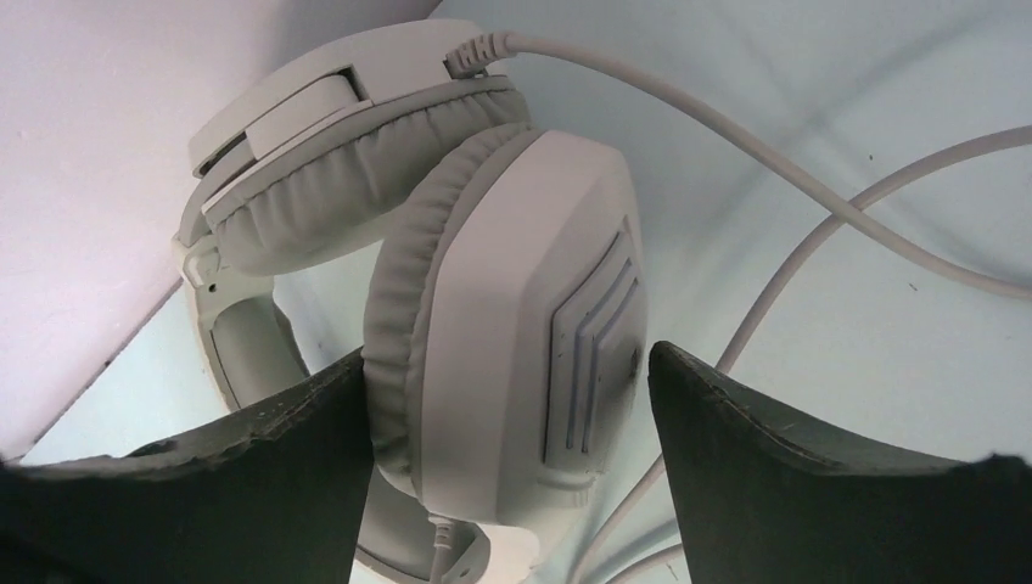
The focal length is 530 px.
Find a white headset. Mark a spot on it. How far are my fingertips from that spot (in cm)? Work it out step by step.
Where the fingertips would meet: pixel (517, 355), depth ~ 14.9 cm
White headset: pixel (366, 149), depth ~ 12.3 cm
Ahead = object depth - fingertip depth = 12.3 - 14.9 = -2.6 cm
Right of the fingertips ~ -3.5 cm
Down from the fingertips ~ -5.2 cm
Distance = sqrt(ahead**2 + right**2 + down**2) = sqrt((-2.6)**2 + (-3.5)**2 + (-5.2)**2) = 6.8 cm
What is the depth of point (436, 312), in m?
0.102
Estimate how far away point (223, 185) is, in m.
0.136
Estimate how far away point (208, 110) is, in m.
0.216
